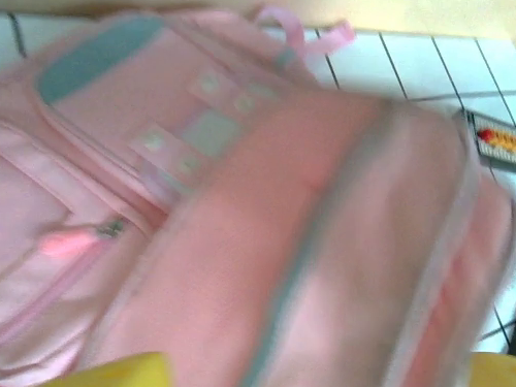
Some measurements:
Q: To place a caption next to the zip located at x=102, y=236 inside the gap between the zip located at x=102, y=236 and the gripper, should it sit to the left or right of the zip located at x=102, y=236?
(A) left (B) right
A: (B) right
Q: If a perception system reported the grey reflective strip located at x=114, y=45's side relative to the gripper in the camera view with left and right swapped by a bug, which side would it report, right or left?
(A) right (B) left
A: (A) right
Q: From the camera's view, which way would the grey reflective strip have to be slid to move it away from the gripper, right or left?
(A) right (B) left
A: (B) left
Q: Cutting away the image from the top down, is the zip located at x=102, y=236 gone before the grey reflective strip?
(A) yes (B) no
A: (B) no
